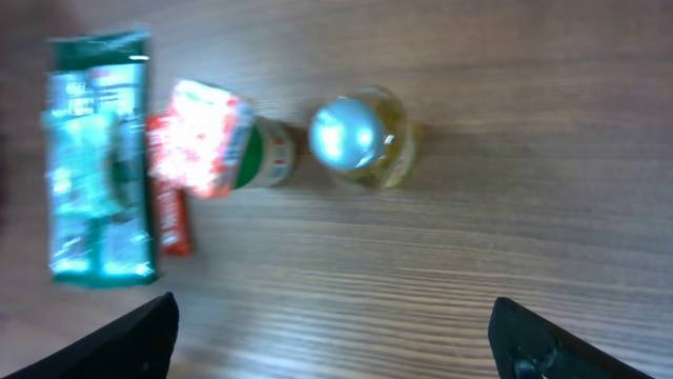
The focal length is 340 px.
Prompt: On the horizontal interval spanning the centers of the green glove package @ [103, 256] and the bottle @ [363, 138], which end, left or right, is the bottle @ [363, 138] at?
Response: Right.

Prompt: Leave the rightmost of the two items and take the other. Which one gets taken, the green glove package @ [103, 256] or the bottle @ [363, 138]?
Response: The green glove package.

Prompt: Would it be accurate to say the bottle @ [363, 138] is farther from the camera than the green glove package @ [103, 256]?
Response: No.

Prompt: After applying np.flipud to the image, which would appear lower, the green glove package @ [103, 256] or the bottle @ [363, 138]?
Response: The bottle.

